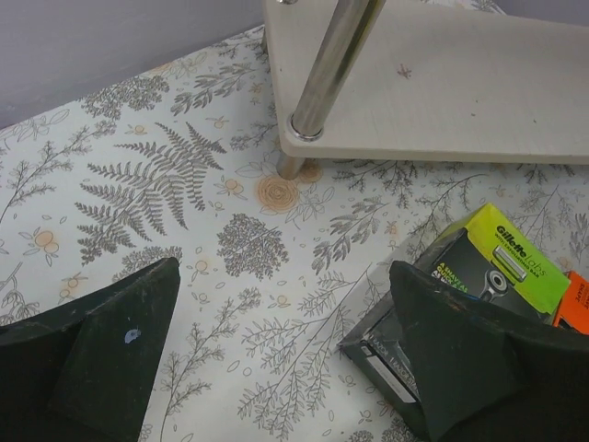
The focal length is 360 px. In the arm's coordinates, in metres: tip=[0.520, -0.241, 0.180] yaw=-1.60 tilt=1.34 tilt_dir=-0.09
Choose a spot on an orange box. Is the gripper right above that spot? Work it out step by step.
Orange box: at (571, 315)
Spot straight below the gripper: (241, 330)
Gap right in the image ≈ 0.275 m
Gap up in the image ≈ 0.015 m
Image right, in the arm's axes = (cos(yaw), sin(yaw)) = (cos(-1.60), sin(-1.60)) = (-0.029, -1.000)
Image up, in the arm's axes = (-sin(yaw), cos(yaw)) = (1.000, -0.029)
Move = gap right × image right + gap up × image up = 0.275 × (-0.029, -1.000) + 0.015 × (1.000, -0.029) = (0.007, -0.275) m
Target = tip + move = (0.520, -0.241) + (0.007, -0.275) = (0.527, -0.516) m
Length of the move = √(0.007² + (-0.275)²) = 0.275 m
Lined up (within 0.02 m)? 0.275 ≥ 0.02, so no
